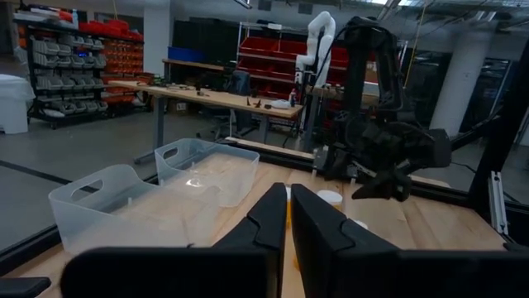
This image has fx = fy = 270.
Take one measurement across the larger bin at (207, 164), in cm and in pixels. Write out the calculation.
True size ≈ 21.1 cm
Opposite edges: (156, 160), (252, 182)
Apparent size = sqrt((252 - 156)^2 + (182 - 160)^2) = 98 px
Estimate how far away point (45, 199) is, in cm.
190.4
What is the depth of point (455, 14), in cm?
435.4
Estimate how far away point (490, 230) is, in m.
0.587
